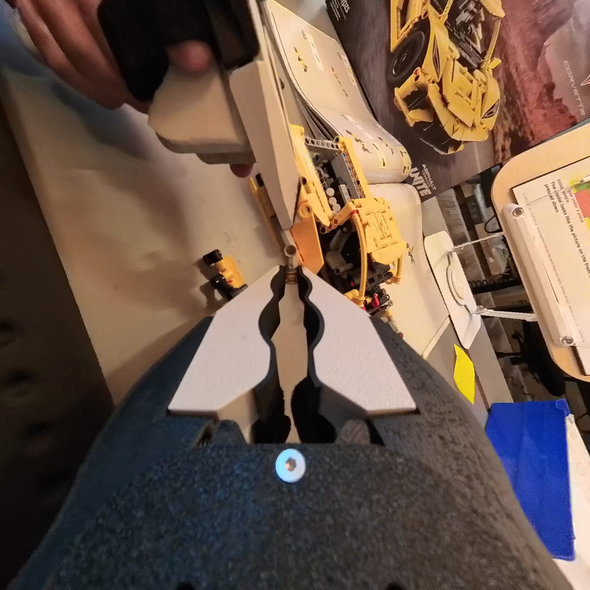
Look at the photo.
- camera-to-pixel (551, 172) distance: 34cm.
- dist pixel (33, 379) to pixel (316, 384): 12cm.
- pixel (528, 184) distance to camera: 35cm.
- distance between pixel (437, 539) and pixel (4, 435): 14cm.
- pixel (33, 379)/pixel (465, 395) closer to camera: Pixel (33, 379).
